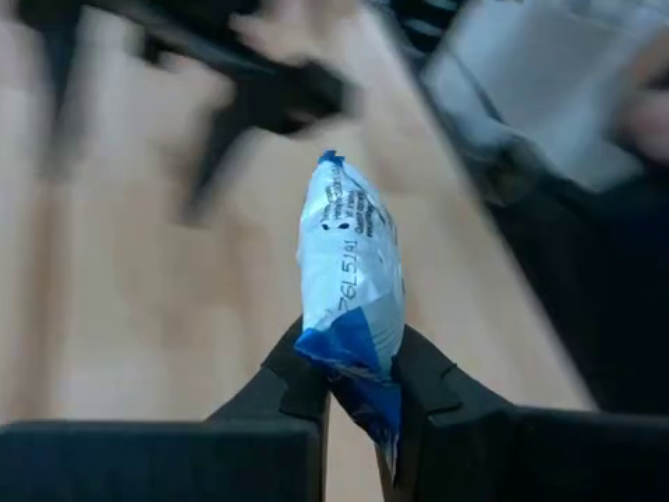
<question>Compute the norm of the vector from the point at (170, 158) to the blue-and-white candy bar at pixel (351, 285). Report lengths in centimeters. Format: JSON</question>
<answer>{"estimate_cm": 26.0}</answer>
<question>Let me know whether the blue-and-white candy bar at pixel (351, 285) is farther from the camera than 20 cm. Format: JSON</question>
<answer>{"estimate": false}</answer>
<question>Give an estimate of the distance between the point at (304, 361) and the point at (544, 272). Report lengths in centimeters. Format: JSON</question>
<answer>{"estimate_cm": 33.1}</answer>
